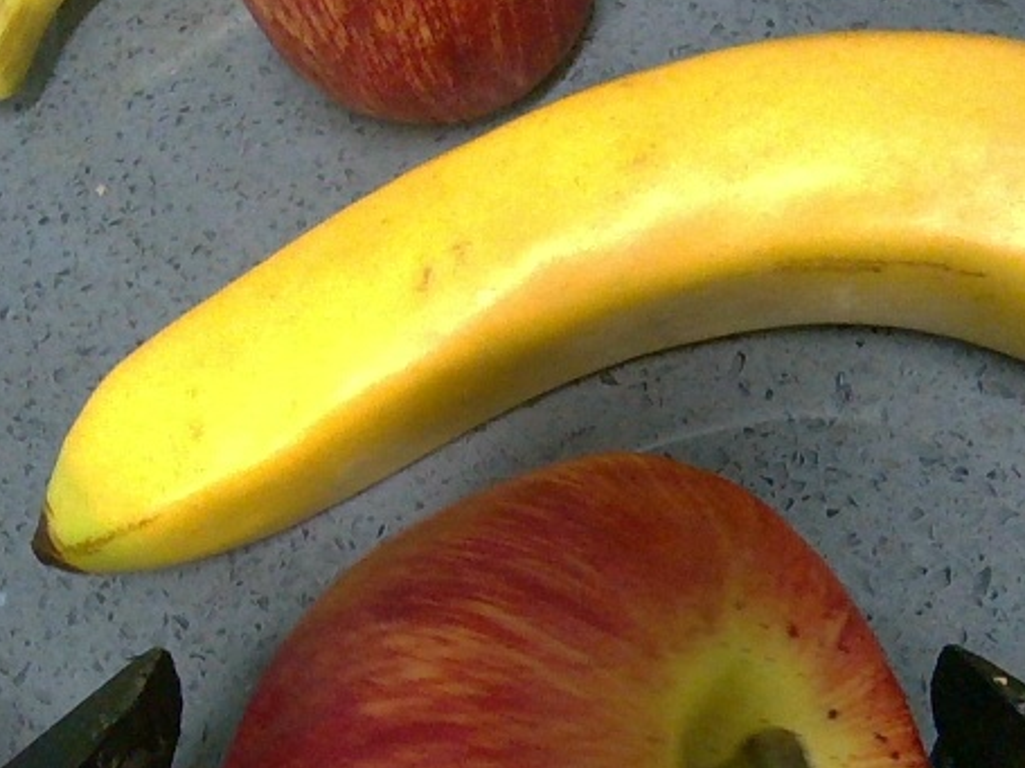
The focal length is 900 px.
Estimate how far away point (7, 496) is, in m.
0.170
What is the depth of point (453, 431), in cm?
14.3
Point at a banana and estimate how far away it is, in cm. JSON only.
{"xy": [972, 190], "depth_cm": 11.1}
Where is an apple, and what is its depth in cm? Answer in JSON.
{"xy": [582, 744], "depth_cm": 7.0}
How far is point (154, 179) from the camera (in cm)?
18.9
